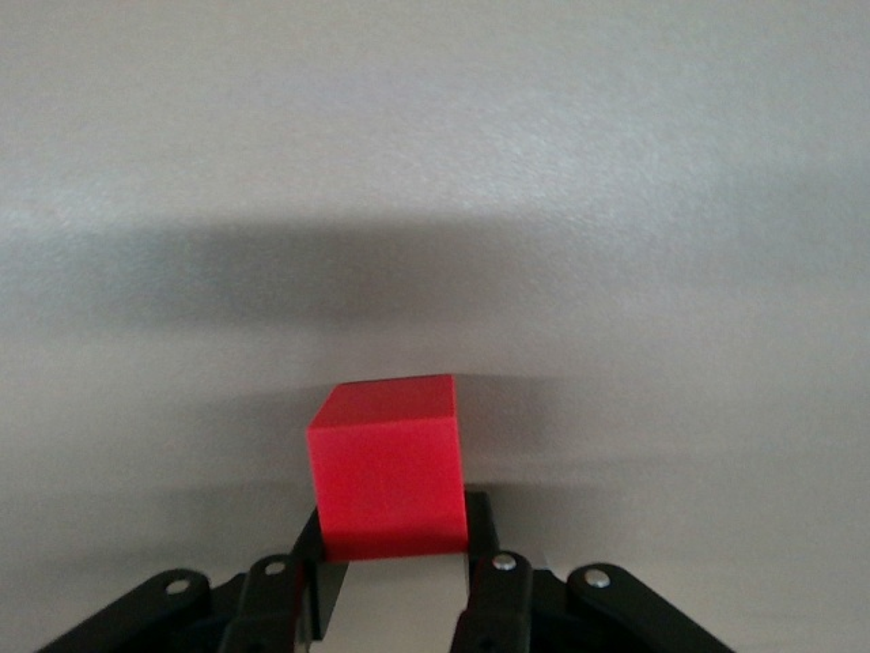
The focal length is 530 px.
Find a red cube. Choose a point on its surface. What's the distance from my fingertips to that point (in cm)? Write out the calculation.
Where the fingertips would meet: pixel (403, 520), depth: about 16.4 cm
Red cube: pixel (382, 436), depth: about 11.9 cm
Ahead = object depth - fingertip depth = 11.9 - 16.4 = -4.5 cm
Right of the fingertips: about -0.2 cm
Down from the fingertips: about -3.6 cm
Straight-line distance = sqrt(ahead^2 + right^2 + down^2) = sqrt((-4.5)^2 + (-0.2)^2 + (-3.6)^2) = 5.8 cm
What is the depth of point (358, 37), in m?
0.132
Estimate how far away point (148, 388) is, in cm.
15.2
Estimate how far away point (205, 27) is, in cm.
13.2
